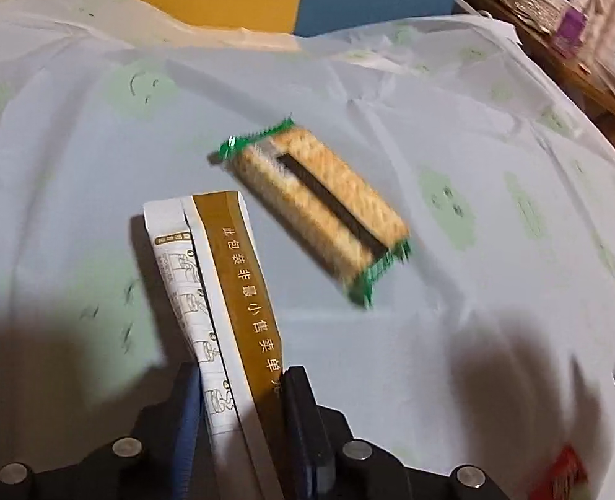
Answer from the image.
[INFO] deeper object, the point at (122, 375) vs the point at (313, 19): The point at (313, 19).
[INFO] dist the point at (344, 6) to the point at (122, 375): 835 mm.
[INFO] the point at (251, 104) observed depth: 237 mm.
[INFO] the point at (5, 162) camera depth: 157 mm.
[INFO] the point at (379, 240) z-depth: 185 mm.
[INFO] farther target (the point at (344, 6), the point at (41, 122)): The point at (344, 6).
